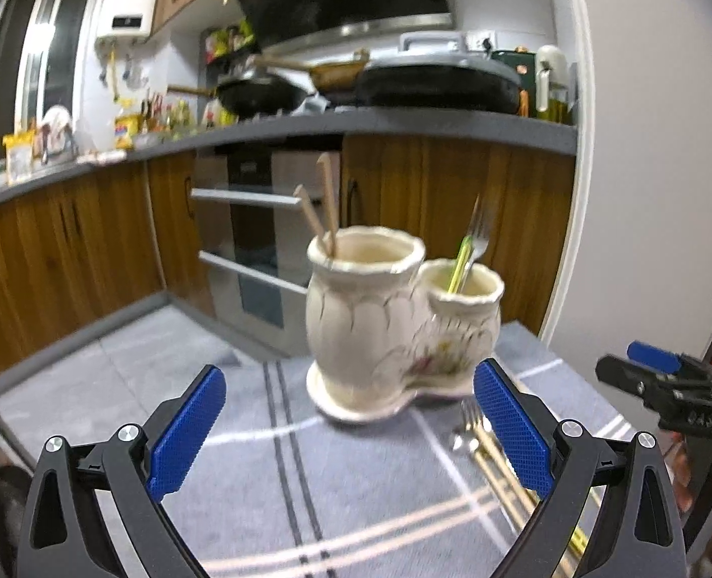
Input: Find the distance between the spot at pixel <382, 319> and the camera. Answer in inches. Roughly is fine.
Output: 8 inches
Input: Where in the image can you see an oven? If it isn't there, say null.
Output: <250, 229>
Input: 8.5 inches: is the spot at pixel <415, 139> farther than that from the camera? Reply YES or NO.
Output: YES
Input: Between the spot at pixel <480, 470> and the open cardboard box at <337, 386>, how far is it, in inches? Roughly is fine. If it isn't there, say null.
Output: null
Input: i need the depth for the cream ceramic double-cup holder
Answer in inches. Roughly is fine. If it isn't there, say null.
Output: 8 inches
